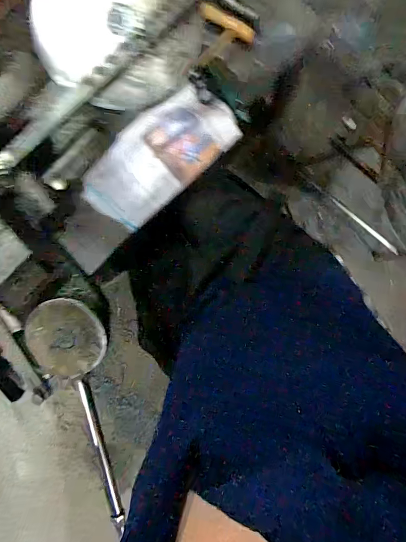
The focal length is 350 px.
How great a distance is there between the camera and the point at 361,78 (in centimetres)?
55.1

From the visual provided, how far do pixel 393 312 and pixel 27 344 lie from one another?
0.58 meters

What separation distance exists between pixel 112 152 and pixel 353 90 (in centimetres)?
40.2

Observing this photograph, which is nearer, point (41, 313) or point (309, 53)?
point (41, 313)

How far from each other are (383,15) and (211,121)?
30.8 centimetres

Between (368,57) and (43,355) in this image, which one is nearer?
(43,355)

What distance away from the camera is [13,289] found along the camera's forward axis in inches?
16.50

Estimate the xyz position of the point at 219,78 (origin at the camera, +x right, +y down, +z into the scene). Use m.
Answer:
(0.025, -0.289, 0.512)

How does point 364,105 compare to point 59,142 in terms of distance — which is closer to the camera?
point 59,142

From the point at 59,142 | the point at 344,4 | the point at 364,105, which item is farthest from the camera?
the point at 364,105

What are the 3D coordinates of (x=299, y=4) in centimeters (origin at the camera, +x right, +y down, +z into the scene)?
(14.1, -39.3, 50.1)

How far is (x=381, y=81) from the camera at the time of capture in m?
0.55

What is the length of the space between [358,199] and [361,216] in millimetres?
31

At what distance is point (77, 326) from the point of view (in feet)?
1.40

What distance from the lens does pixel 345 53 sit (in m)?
0.54

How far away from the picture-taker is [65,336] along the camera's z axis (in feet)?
1.41

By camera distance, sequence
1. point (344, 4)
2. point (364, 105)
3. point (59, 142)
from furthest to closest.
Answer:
1. point (364, 105)
2. point (344, 4)
3. point (59, 142)

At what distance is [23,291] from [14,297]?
0.042 ft

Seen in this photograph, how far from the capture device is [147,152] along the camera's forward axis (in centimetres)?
50.1

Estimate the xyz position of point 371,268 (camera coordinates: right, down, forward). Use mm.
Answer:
(302, -4, 619)

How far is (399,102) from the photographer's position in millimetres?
548

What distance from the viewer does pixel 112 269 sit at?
586mm

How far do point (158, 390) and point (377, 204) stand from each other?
50.6 centimetres
